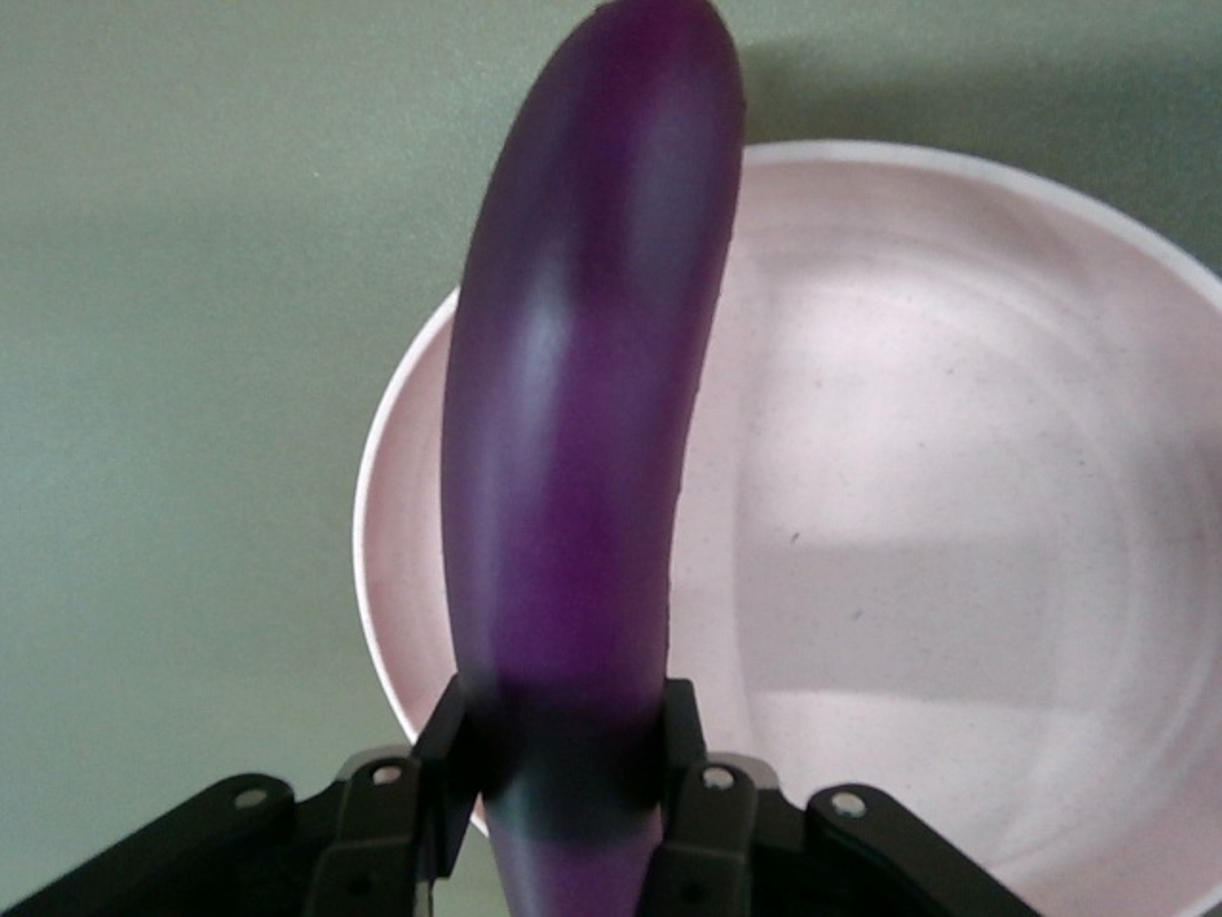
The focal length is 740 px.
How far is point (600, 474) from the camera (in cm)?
10.4
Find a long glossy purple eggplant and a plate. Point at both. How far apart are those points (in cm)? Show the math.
Long glossy purple eggplant: pixel (592, 277), depth ≈ 9.4 cm
Plate: pixel (948, 568), depth ≈ 15.5 cm
Difference in the image plane ≈ 8.6 cm
Depth difference = 15.5 - 9.4 = 6.1 cm
Distance = √(difference in the image plane² + depth difference²) = √(8.6² + 6.1²) = 10.5 cm
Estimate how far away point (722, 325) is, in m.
0.149
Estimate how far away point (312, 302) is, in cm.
18.0
